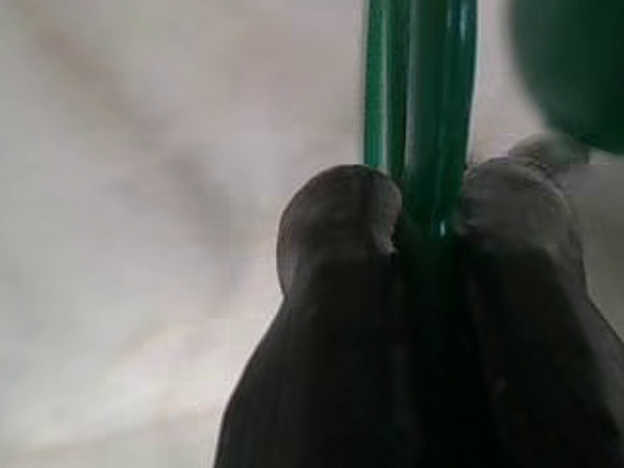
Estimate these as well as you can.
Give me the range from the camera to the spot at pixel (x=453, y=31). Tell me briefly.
The spot at pixel (x=453, y=31) has a depth from the camera of 7.7 centimetres.
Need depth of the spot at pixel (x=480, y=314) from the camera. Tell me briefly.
From where the picture was taken, the spot at pixel (x=480, y=314) is about 7.0 centimetres away.
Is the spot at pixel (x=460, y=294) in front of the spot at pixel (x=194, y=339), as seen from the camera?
yes
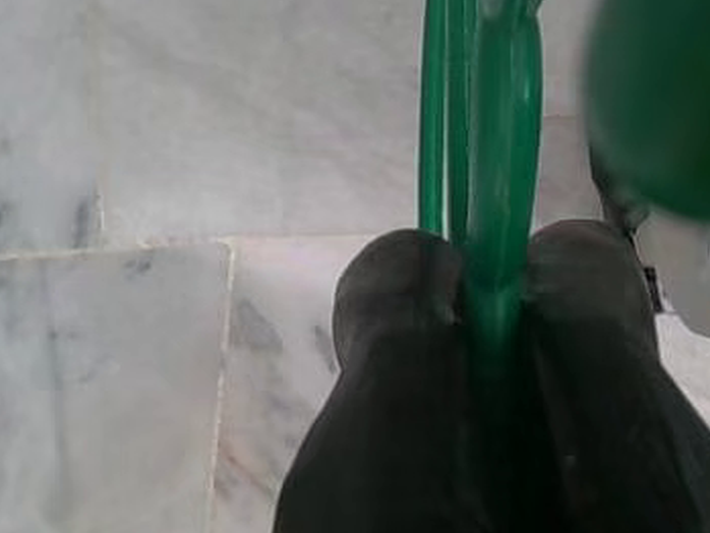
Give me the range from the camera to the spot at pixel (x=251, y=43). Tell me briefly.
The spot at pixel (x=251, y=43) has a depth from the camera of 61.3 centimetres.
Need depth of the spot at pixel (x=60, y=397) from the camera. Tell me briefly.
From where the picture was taken, the spot at pixel (x=60, y=397) is about 71.0 centimetres away.
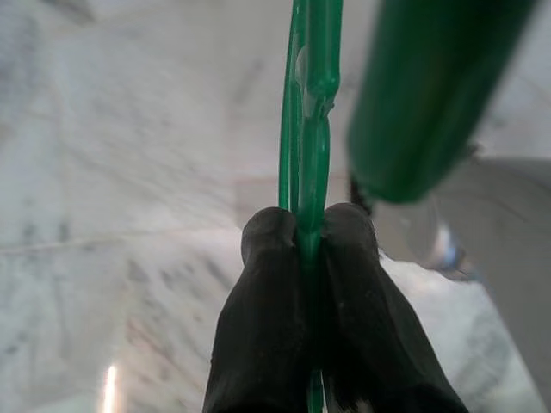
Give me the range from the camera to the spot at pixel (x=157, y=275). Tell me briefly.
The spot at pixel (x=157, y=275) has a depth from the camera of 66.5 centimetres.
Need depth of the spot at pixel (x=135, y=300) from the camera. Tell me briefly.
From where the picture was taken, the spot at pixel (x=135, y=300) is about 67.8 centimetres away.
